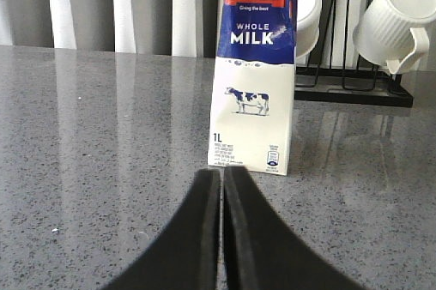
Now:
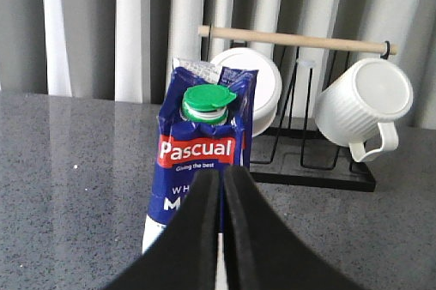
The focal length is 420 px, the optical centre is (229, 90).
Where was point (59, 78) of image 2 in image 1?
[125, 37]
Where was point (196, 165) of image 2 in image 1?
[255, 7]
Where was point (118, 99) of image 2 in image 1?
[174, 55]
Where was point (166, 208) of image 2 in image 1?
[232, 41]
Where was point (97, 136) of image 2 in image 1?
[160, 73]
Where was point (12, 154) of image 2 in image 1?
[92, 82]
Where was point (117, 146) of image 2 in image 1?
[177, 79]
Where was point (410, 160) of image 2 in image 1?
out of view
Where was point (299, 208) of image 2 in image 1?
[342, 113]
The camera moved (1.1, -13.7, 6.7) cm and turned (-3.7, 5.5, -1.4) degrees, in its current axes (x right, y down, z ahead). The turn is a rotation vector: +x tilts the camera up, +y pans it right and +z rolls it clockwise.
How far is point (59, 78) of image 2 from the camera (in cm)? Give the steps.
In image 1: (125, 37)
Lens distortion: small
With the camera's turn undone = (125, 37) rotated by (3.7, -5.5, 1.4) degrees = (81, 4)
Parallax in y = 4 - 78 = -74 px
Pixels from centre = 4 - 90 = -86 px
Depth = (focal length × move down - pixels from centre × move ahead) / parallax = (420 × (-13.7) - (-86) × 6.7) / (-74) = (-5754 - (-576.2)) / (-74) = -5177.8 / (-74) = 70.0 cm
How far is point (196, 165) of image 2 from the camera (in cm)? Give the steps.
In image 1: (255, 7)
Lens distortion: small
With the camera's turn undone = (255, 7) rotated by (3.7, -5.5, 1.4) degrees = (217, -21)
Parallax in y = -21 - 165 = -186 px
Pixels from centre = -21 - 90 = -111 px
Depth = (focal length × move down - pixels from centre × move ahead) / parallax = (420 × (-13.7) - (-111) × 6.7) / (-186) = (-5754 - (-743.7)) / (-186) = -5010.3 / (-186) = 26.9 cm
